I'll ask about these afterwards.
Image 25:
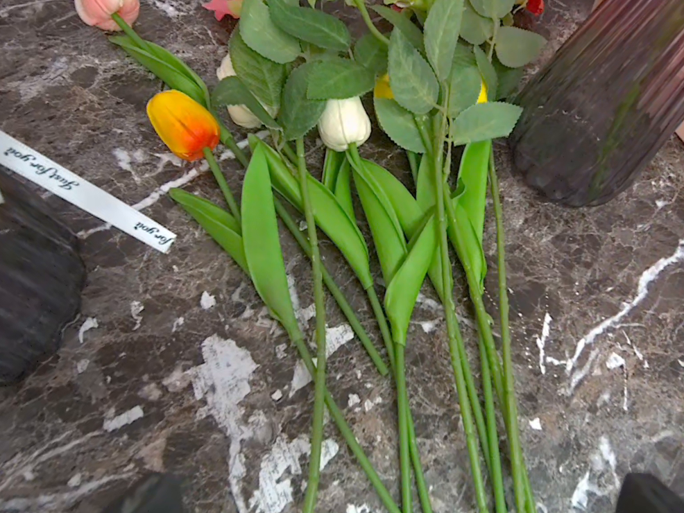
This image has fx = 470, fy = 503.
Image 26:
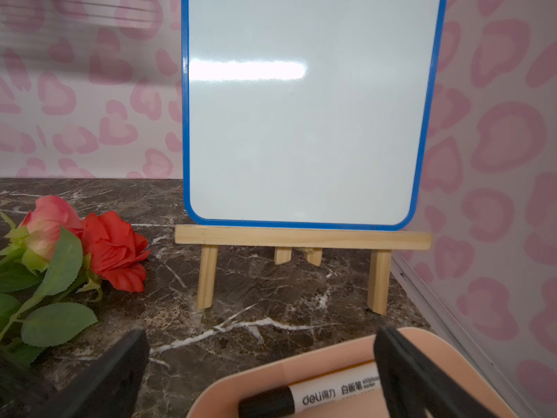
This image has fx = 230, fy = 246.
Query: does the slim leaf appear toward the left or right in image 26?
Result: left
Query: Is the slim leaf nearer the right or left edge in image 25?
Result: right
